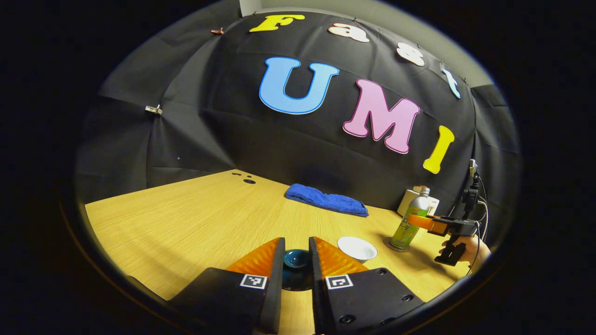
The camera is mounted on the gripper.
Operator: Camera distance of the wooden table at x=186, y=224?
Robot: I'd estimate 19.4 cm.
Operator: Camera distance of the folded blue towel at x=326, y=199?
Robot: I'd estimate 61.1 cm.
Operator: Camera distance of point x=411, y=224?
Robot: I'd estimate 27.3 cm.
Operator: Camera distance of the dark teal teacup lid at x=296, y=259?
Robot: I'd estimate 10.6 cm.
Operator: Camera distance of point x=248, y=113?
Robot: I'd estimate 63.9 cm.
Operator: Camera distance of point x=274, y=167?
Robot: I'd estimate 73.6 cm.
